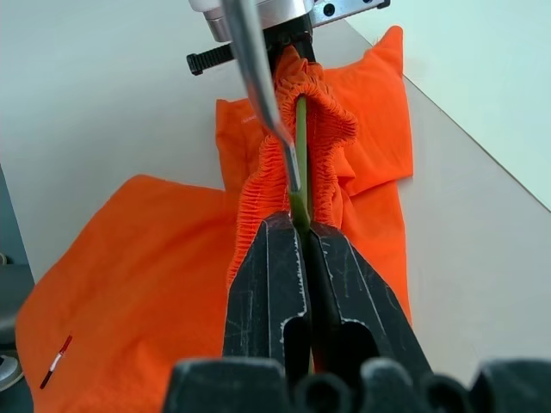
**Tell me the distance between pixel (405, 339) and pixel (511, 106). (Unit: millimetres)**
389

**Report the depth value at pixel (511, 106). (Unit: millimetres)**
349

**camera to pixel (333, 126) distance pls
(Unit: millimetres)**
136

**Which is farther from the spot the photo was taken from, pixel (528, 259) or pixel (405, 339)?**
pixel (528, 259)

